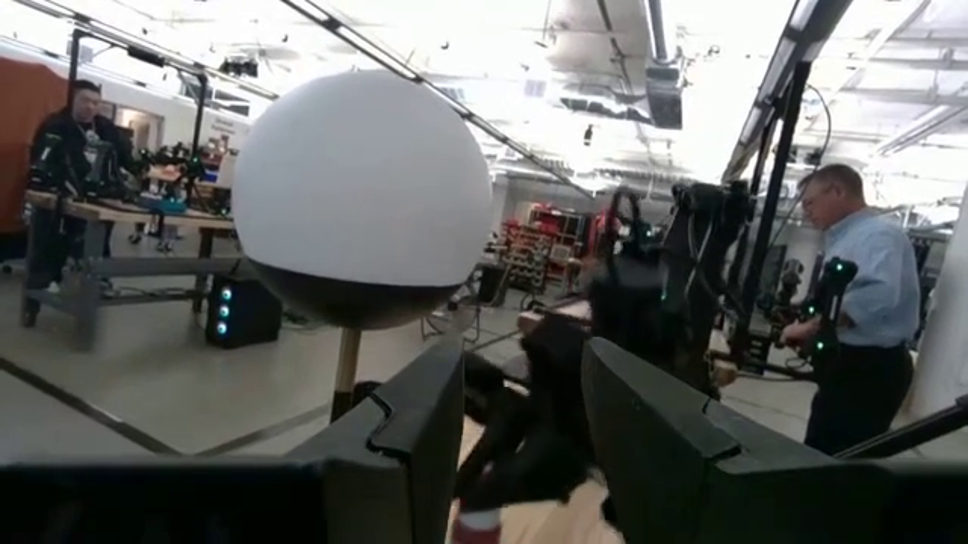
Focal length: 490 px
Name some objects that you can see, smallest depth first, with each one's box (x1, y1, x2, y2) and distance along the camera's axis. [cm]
- black and white ball: [233, 71, 492, 329], 31.5 cm
- wooden workbench: [26, 190, 234, 231], 310.9 cm
- black computer tower: [206, 275, 283, 349], 368.3 cm

